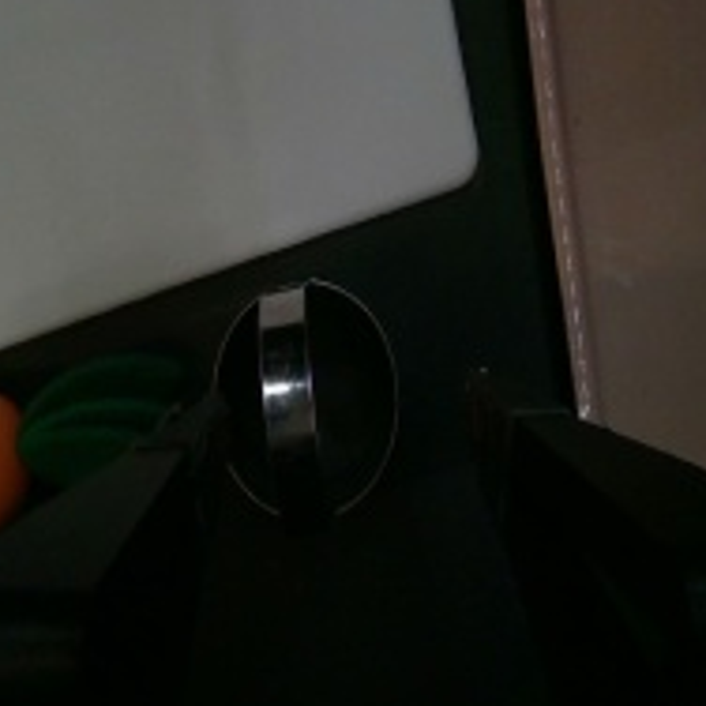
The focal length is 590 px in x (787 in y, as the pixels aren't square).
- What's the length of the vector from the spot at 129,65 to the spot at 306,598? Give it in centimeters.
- I'd say 14.4 cm.
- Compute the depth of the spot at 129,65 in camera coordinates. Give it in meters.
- The camera is 0.189 m from the spot at 129,65.
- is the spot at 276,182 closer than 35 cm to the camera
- yes
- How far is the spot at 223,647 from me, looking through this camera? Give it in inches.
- The camera is 7.7 in from the spot at 223,647.
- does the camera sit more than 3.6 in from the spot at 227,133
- yes
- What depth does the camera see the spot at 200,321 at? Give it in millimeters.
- Roughly 192 mm from the viewpoint.
